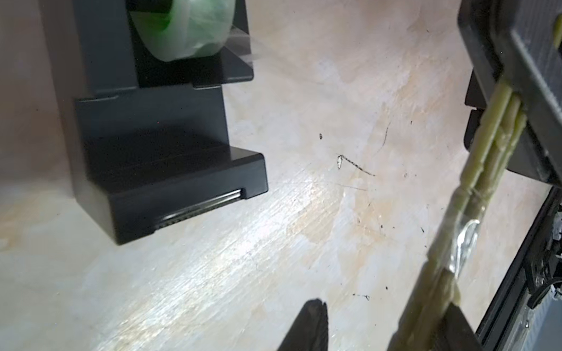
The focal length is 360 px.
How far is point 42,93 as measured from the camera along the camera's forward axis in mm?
142

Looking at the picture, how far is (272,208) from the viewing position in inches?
7.70

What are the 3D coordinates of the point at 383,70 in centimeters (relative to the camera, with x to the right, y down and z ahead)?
(6.8, -6.5, 22.4)

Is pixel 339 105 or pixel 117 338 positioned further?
pixel 339 105

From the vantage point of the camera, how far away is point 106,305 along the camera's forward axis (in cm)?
16.4

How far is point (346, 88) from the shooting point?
0.210 meters

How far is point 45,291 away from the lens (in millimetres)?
154

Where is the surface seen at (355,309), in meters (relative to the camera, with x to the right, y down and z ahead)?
(0.049, 0.080, 0.238)

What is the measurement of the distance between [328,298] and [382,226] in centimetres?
5.6

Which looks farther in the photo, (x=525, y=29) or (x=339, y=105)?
(x=339, y=105)

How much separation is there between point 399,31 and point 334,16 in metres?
0.059

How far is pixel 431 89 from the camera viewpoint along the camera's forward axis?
0.254m

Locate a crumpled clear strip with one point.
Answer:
[462,248]

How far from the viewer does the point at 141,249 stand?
167 millimetres

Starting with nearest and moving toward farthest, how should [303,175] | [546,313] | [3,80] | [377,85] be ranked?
[3,80] < [303,175] < [377,85] < [546,313]

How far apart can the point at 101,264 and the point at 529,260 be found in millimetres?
425

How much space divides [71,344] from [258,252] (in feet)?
0.240

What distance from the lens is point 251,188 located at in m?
0.114
